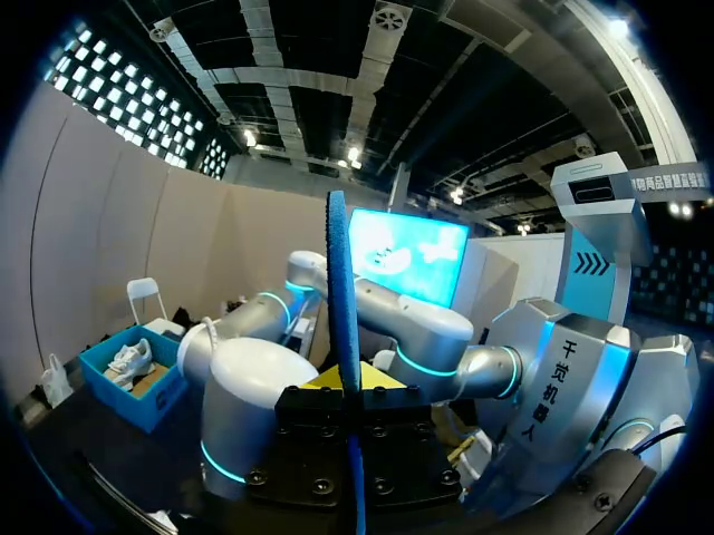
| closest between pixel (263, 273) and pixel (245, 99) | pixel (263, 273) |
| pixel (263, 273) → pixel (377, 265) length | 1.27 m |
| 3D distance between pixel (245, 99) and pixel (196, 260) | 5.82 m |
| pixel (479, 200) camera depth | 7.68 m |
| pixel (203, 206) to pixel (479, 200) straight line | 8.62 m |
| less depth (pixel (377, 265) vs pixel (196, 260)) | pixel (377, 265) |
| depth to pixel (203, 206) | 2.23 m |
